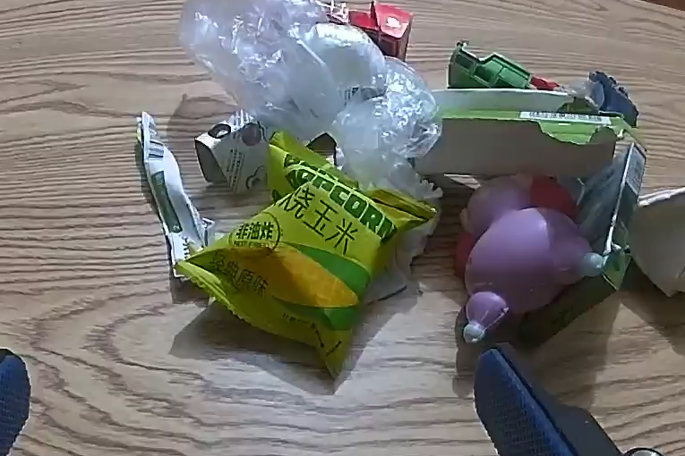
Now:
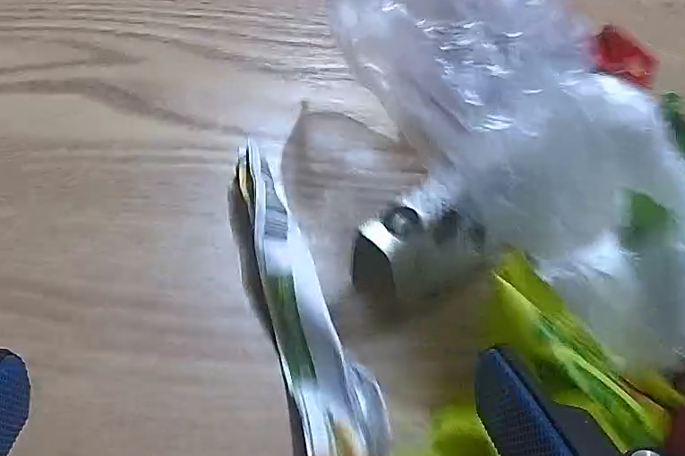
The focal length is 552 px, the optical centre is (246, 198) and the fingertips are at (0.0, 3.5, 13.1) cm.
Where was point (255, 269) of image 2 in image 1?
[149, 179]
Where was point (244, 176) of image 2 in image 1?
[139, 131]
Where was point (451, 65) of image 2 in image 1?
[237, 43]
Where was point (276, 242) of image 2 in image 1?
[155, 159]
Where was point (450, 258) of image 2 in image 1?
[257, 151]
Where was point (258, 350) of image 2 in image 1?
[149, 218]
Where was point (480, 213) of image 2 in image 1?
[279, 127]
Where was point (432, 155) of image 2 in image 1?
[243, 102]
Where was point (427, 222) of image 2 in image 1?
[235, 129]
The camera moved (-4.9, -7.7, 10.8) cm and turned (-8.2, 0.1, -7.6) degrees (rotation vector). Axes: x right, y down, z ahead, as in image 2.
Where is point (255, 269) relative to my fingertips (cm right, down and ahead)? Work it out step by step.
Same point in image 1: (149, 179)
Lens distortion: small
Without the rotation = (149, 179) rotated by (8.2, -0.1, 7.6) degrees = (155, 86)
Disparity in y = 86 - 269 = -183 px
Pixels from centre = 86 - 198 = -112 px
Depth = (focal length × move down - pixels from centre × move ahead) / disparity = (552 × (-7.7) - (-112) × 10.8) / (-183) = (-4250.4 - (-1209.6)) / (-183) = -3040.8 / (-183) = 16.6 cm
Right of the camera = (x - centre x) × depth / focal length = (255 - 246) × 16.6 / 552 = 0.3 cm
Down from the camera = (y - centre y) × depth / focal length = (269 - 198) × 16.6 / 552 = 2.1 cm
Offset = (right, down, depth) - fingertips = (0.3, 2.1, 16.6) - (0.0, 3.5, 13.1) = (0.3, -1.4, 3.5) cm
If I closed now, would that point be between the fingertips? no
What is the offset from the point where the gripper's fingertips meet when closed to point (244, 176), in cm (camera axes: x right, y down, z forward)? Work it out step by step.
Same point in image 1: (139, 131)
Lens distortion: small
Without the rotation = (139, 131) rotated by (8.2, -0.1, 7.6) degrees = (150, 35)
Disparity in y = 35 - 176 = -141 px
Pixels from centre = 35 - 198 = -163 px
Depth = (focal length × move down - pixels from centre × move ahead) / disparity = (552 × (-7.7) - (-163) × 10.8) / (-141) = (-4250.4 - (-1760.4)) / (-141) = -2490 / (-141) = 17.7 cm
Right of the camera = (x - centre x) × depth / focal length = (244 - 246) × 17.7 / 552 = -0.1 cm
Down from the camera = (y - centre y) × depth / focal length = (176 - 198) × 17.7 / 552 = -0.7 cm
Offset = (right, down, depth) - fingertips = (-0.1, -0.7, 17.7) - (0.0, 3.5, 13.1) = (-0.1, -4.2, 4.6) cm
If I closed now, would that point be between the fingertips? no
